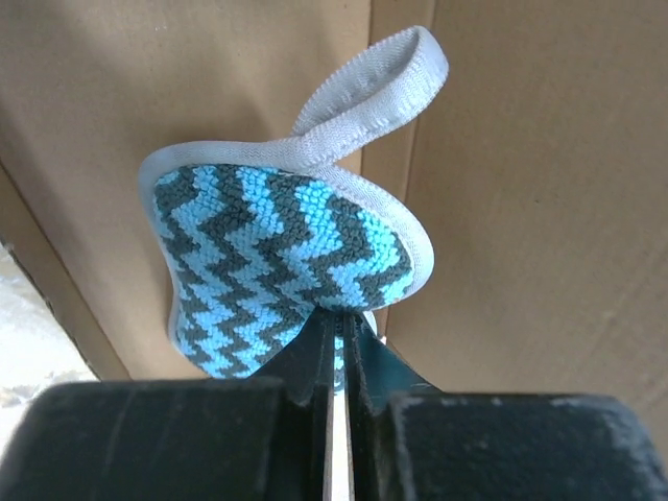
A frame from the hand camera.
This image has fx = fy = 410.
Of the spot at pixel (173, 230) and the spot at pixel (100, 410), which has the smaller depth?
the spot at pixel (100, 410)
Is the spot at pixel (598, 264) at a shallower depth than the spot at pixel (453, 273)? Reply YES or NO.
YES
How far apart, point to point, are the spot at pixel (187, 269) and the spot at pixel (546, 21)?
12.3 cm
